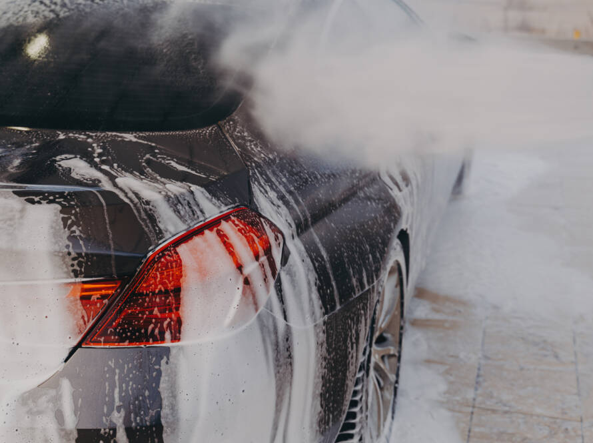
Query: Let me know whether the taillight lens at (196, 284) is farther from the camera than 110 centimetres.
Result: yes
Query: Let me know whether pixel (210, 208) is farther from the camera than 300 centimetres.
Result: no
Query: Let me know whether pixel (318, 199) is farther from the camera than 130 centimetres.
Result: yes
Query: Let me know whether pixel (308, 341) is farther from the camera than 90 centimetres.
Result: yes
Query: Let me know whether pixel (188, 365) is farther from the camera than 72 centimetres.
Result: yes
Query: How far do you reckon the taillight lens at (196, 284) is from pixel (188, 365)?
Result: Around 132 millimetres.
